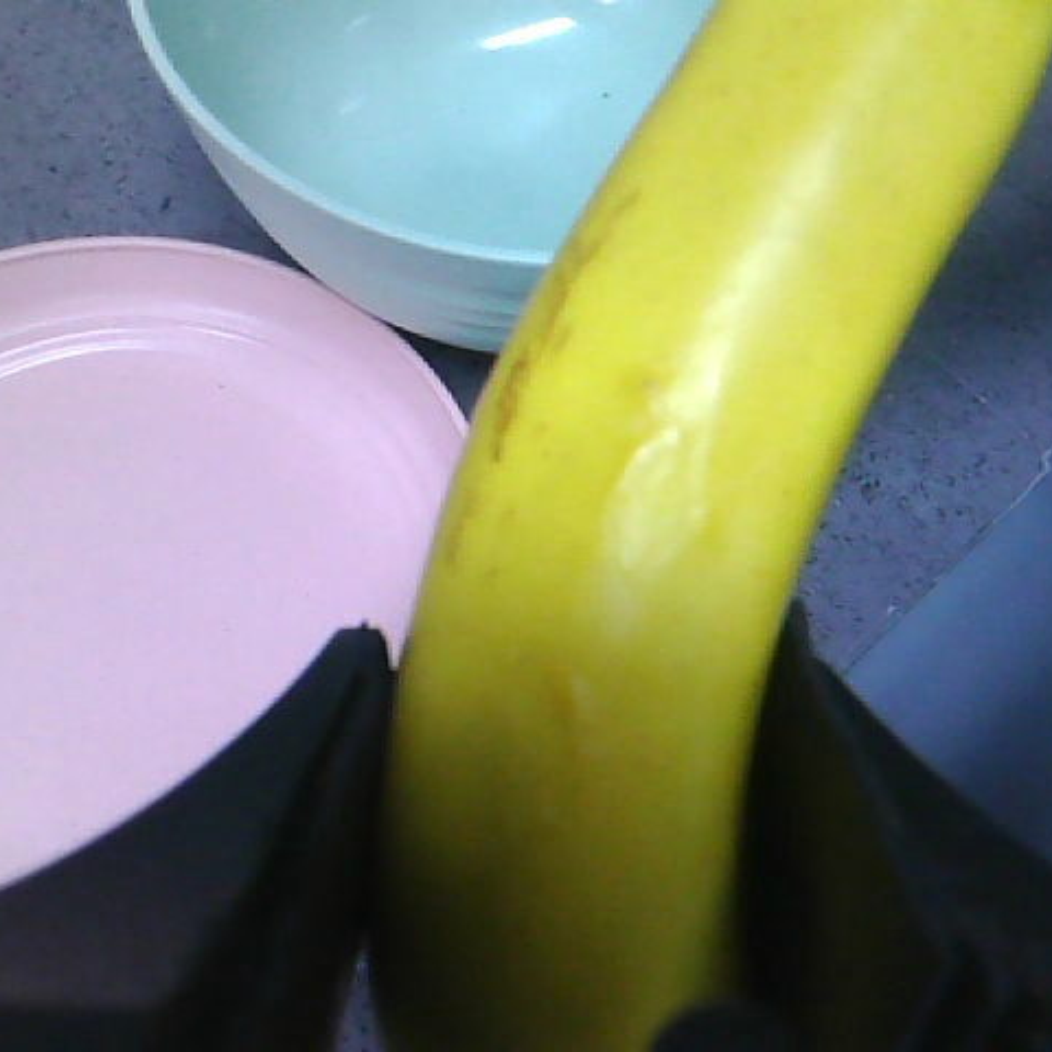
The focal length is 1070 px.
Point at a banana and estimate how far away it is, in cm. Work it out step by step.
Pixel: (702, 507)
Edge pixels: (473, 434), (804, 550)
Apparent span = sqrt((804 - 473)^2 + (550 - 434)^2) = 351 px
Physical span: about 3.5 cm
Depth = focal length * physical span / apparent span = 1070 * 3.5 / 351 = 10.7 cm
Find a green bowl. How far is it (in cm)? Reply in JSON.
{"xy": [391, 132], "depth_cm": 34.2}
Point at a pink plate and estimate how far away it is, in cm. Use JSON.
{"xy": [86, 549], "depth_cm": 28.0}
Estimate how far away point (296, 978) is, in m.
0.087
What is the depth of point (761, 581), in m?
0.103
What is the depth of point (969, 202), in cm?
11.3
